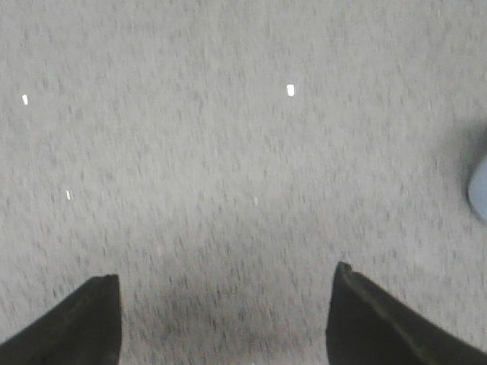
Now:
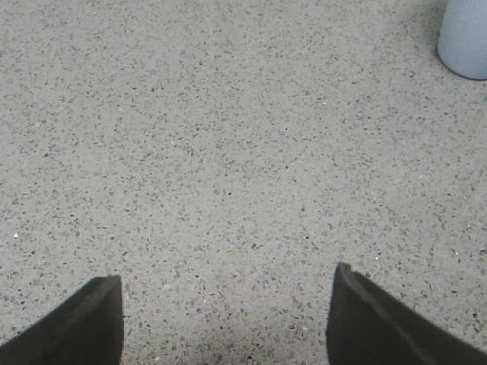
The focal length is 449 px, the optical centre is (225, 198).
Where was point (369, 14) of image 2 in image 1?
[397, 140]
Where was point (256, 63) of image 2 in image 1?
[278, 209]
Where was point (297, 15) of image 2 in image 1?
[320, 142]
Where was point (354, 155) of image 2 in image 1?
hidden
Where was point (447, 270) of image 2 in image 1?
out of view
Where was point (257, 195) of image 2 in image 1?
out of view
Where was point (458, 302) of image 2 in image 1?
out of view
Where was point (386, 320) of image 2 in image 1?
on the gripper
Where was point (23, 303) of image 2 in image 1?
out of view
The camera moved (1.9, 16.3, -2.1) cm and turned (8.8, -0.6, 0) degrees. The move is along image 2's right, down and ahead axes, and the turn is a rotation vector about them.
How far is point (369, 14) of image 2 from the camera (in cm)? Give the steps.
In image 1: (397, 140)
Lens distortion: small
Corrected for the turn = (397, 140) rotated by (-8.8, 0.6, 0) degrees = (401, 209)
Parallax in y = 209 - 14 = 195 px
Pixels from centre = 209 - 198 = 11 px
Depth = (focal length · move down - pixels from centre · move ahead) / parallax = (449 · 16.3 - 11 · (-2.1)) / 195 = (7318.7 - (-23.1)) / 195 = 7341.8 / 195 = 37.7 cm
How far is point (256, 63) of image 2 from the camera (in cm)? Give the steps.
In image 1: (278, 209)
Lens distortion: small
Corrected for the turn = (278, 209) rotated by (-8.8, 0.6, 0) degrees = (284, 279)
Parallax in y = 279 - 63 = 216 px
Pixels from centre = 279 - 198 = 81 px
Depth = (focal length · move down - pixels from centre · move ahead) / parallax = (449 · 16.3 - 81 · (-2.1)) / 216 = (7318.7 - (-170.1)) / 216 = 7488.8 / 216 = 34.7 cm
